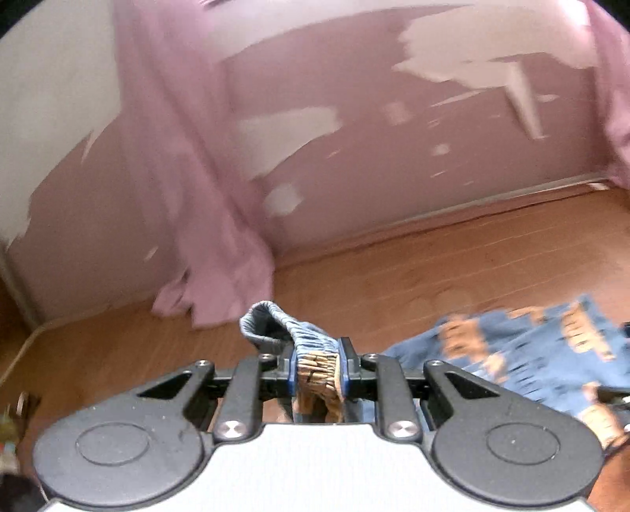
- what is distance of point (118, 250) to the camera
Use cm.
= 59.9
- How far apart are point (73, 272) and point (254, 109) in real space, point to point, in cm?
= 67.9
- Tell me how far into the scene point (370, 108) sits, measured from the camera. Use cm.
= 47.6
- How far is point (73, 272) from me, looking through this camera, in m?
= 0.630
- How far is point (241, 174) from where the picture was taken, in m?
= 0.533
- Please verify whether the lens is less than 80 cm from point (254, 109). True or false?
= True
